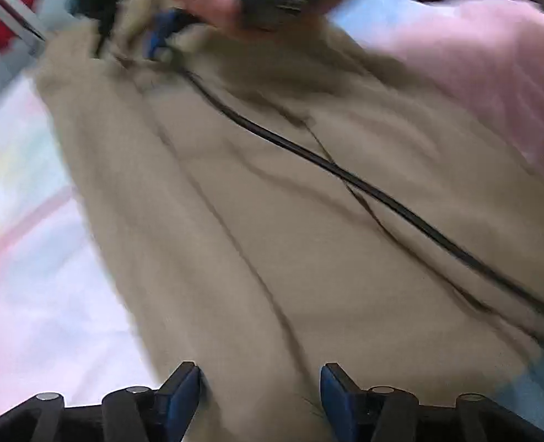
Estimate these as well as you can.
Pixel x=274, y=385 lies at roughly 142mm from the camera.
Pixel x=48, y=252 lies at roughly 279mm from the camera.
Pixel x=422, y=350 lies at roughly 152mm from the camera.
Pixel x=463, y=311 lies at roughly 156mm from the camera.
